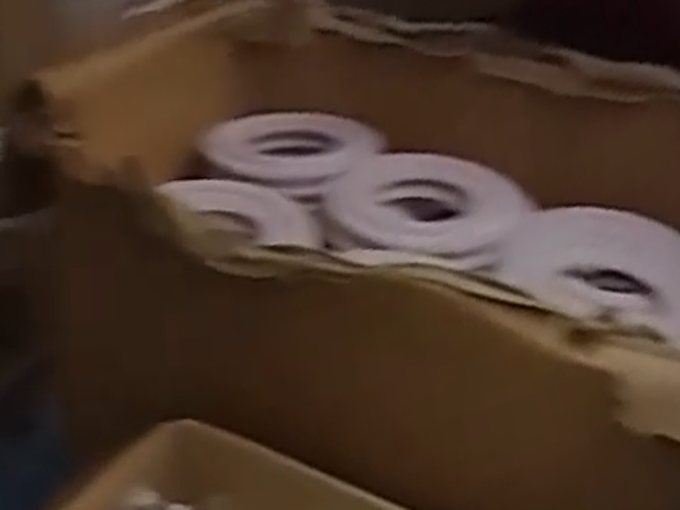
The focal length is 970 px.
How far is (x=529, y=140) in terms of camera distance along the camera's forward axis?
106.5 centimetres

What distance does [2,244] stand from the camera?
131.6cm

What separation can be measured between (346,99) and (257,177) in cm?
20.3

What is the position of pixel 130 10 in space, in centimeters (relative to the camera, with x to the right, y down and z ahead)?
(-37.9, -44.0, 172.3)

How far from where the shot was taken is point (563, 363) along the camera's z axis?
2.206 feet

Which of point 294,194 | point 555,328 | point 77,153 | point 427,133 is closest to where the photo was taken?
point 555,328

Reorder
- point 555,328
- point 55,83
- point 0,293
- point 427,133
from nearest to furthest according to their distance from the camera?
point 555,328
point 55,83
point 427,133
point 0,293

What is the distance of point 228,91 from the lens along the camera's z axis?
1.14 meters

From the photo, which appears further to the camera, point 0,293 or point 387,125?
point 0,293

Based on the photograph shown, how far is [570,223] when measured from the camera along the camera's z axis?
38.39 inches

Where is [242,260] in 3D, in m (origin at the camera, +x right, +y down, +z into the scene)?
(-0.072, 0.004, 0.703)

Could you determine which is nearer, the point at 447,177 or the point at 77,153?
the point at 77,153

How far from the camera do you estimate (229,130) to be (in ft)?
3.77

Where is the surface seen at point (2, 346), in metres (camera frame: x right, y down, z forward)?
(-0.506, 0.137, 1.427)

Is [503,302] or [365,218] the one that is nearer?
[503,302]

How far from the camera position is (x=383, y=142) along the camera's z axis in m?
1.15

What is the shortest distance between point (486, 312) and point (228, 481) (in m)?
0.24

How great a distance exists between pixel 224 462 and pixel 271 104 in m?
0.55

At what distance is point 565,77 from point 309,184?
0.941 ft

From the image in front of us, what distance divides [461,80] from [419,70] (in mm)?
50

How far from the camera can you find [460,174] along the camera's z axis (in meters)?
1.05

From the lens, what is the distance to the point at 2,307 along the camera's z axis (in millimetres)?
1388

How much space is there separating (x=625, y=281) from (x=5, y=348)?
3.055 feet
